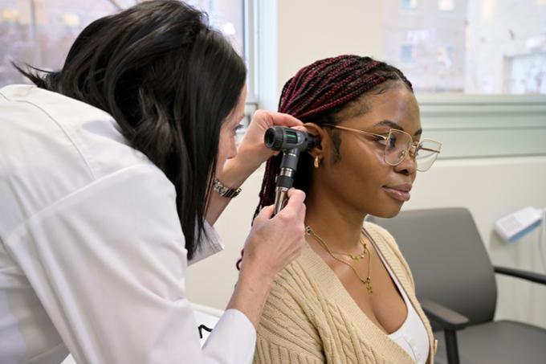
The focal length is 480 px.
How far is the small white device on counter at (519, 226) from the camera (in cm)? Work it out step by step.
Edge pixels: (497, 234), (544, 211)
True size ≈ 24.9 cm
Apparent size = √((544 - 497)² + (234 - 211)²) = 52 px
Distance = focal length × true size / apparent size = 480 × 24.9 / 52 = 229.8 cm
